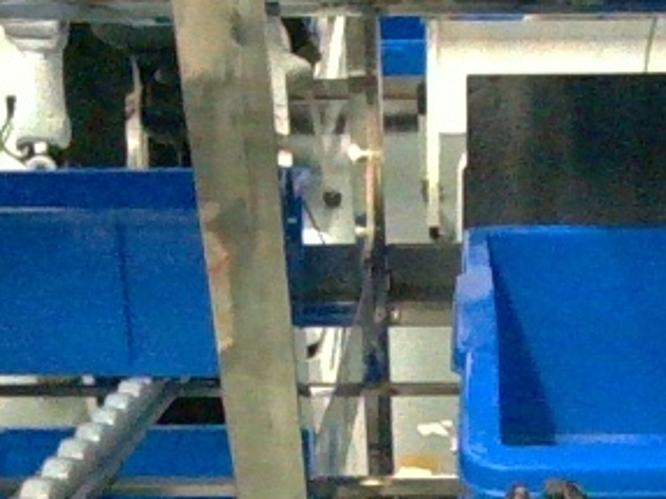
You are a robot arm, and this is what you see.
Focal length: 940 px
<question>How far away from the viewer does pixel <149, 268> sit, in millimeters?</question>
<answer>approx. 904 millimeters</answer>
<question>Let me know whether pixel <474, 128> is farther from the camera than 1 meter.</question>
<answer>nope</answer>
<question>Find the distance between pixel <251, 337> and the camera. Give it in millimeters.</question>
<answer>approx. 443 millimeters</answer>
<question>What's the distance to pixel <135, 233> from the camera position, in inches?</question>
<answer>approx. 35.3 inches</answer>
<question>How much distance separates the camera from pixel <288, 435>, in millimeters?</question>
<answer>approx. 463 millimeters</answer>
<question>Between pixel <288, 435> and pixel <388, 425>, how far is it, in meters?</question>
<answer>approx. 0.837 meters</answer>
